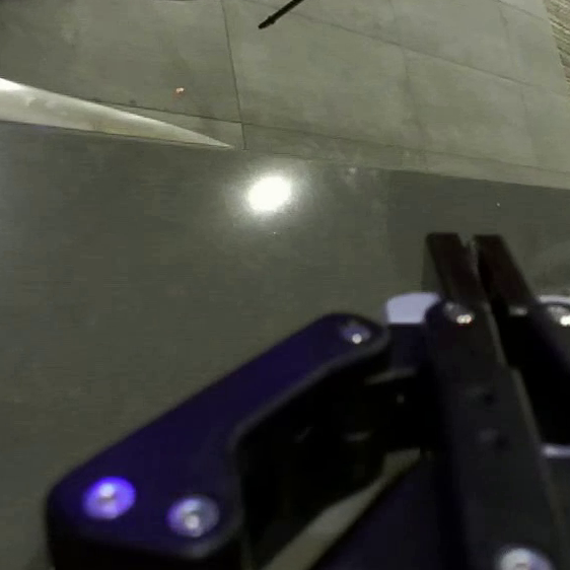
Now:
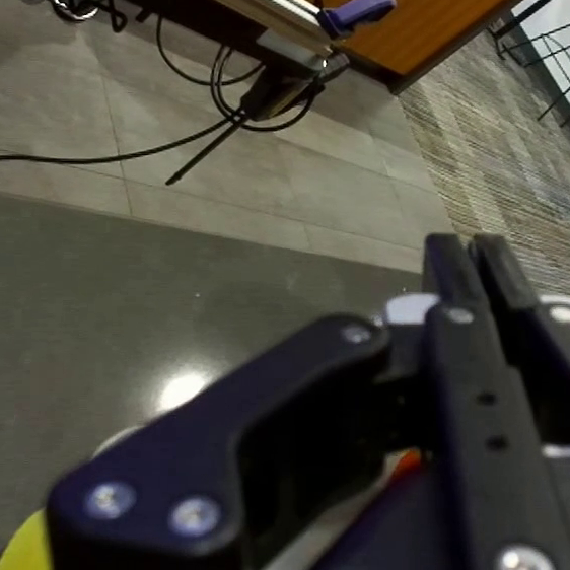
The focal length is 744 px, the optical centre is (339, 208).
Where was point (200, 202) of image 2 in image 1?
[296, 19]
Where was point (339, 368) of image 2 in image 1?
on the gripper
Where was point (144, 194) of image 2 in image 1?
[241, 11]
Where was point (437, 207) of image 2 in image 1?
[546, 37]
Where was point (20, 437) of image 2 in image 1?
[84, 407]
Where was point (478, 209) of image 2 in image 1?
out of view
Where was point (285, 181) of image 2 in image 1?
[387, 0]
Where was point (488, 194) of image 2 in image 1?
out of view
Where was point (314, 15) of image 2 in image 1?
out of view
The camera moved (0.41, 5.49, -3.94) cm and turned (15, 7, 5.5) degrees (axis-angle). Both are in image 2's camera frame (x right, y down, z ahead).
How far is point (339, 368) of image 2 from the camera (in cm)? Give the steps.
In image 1: it moves with the camera, so can't triangulate
Estimated depth ≈ 10.8 cm
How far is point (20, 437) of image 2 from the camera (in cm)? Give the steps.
In image 1: (84, 407)
Lens distortion: small
Without the rotation = (84, 407) rotated by (-15, -7, -5.5) degrees = (-28, 690)
Parallax in y = 690 - 437 = 253 px
Pixels from centre = 690 - 208 = 482 px
Depth = (focal length · move down - pixels from centre · move ahead) / parallax = (744 · 5.49 - 482 · (-3.94)) / 253 = (4084.56 - (-1899.08)) / 253 = 5983.64 / 253 = 23.7 cm
